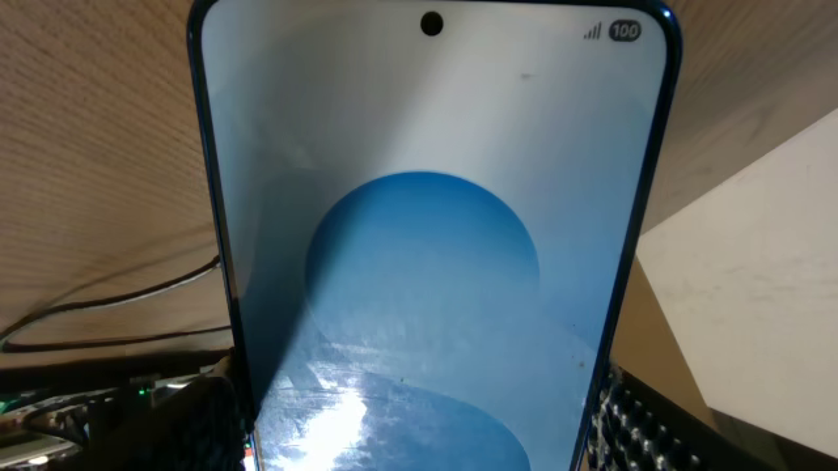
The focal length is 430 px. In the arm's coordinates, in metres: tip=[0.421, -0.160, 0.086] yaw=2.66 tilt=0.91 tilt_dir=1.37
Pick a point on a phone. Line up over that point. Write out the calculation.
Phone: pixel (432, 131)
Spot straight below the gripper: (418, 386)
Offset right in the picture ≈ 0.014 m
Offset up in the picture ≈ 0.044 m
Picture right, in the arm's axes = (cos(yaw), sin(yaw)) = (cos(2.66), sin(2.66)) = (-0.886, 0.463)
Picture up, in the arm's axes = (-sin(yaw), cos(yaw)) = (-0.463, -0.886)
Move = offset right * picture right + offset up * picture up = 0.014 * (-0.886, 0.463) + 0.044 * (-0.463, -0.886) = (-0.033, -0.033) m
New position = tip + move = (0.421, -0.160) + (-0.033, -0.033) = (0.388, -0.193) m
Length of the move = sqrt((-0.033)^2 + (-0.033)^2) = 0.047 m
Lined up before the move (within 0.02 m)? 0.047 >= 0.02, so no
